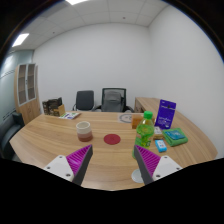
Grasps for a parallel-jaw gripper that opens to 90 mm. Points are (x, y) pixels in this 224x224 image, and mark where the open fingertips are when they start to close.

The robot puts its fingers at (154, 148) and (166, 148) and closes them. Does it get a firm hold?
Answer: Yes

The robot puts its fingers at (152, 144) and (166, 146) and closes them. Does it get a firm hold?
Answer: Yes

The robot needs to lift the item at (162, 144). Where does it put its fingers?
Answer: [[153, 146], [166, 146]]

